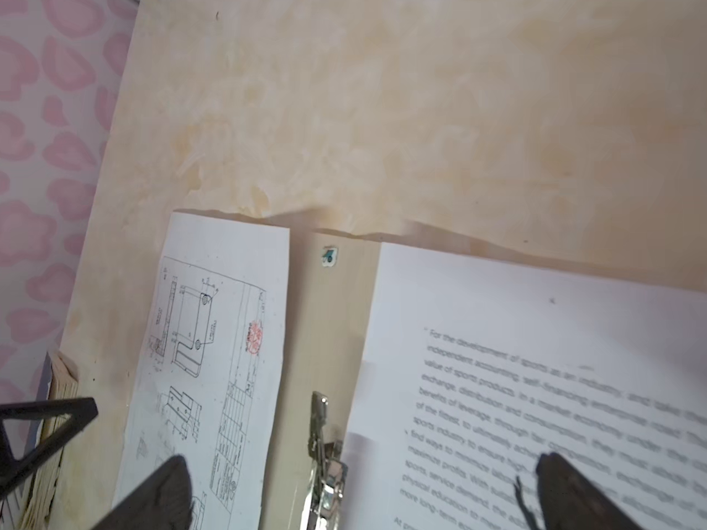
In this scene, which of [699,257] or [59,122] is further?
[59,122]

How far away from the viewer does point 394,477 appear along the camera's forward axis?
0.182m

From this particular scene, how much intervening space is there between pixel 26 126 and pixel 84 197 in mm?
110

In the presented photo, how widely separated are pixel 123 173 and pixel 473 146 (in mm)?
451

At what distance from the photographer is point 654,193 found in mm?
134

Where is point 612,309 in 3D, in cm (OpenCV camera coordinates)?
(9.7, 1.5, 13.6)

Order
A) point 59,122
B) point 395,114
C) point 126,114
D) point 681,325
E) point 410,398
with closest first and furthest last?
1. point 681,325
2. point 410,398
3. point 395,114
4. point 126,114
5. point 59,122

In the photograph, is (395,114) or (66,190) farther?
(66,190)

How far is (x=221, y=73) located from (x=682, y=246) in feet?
1.184

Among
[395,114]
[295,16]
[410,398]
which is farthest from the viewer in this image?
[295,16]

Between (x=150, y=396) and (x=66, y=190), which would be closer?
(x=150, y=396)

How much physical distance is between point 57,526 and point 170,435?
294mm

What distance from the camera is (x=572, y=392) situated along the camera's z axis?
14.0cm

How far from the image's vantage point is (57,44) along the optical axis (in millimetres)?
527

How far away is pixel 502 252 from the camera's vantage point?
0.166 metres

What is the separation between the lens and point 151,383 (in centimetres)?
34.9

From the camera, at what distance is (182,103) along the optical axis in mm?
390

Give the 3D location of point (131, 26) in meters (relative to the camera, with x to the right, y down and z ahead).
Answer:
(-0.343, -0.347, 0.582)

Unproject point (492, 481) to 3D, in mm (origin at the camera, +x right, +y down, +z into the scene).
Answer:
(58, 85, 154)

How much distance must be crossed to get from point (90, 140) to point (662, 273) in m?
0.707

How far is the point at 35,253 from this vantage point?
0.565 metres

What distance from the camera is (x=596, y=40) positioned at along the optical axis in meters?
0.152
